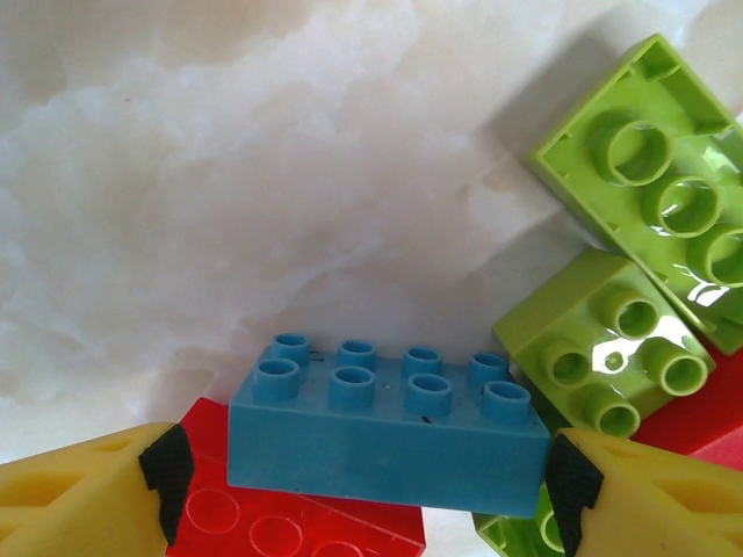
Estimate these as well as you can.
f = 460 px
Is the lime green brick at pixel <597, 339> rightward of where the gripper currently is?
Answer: yes
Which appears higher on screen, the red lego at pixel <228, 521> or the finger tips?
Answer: the finger tips
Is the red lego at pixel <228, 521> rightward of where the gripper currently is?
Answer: no
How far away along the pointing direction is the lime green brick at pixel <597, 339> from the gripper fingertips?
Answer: 1.1 centimetres
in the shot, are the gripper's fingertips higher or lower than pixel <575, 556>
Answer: higher
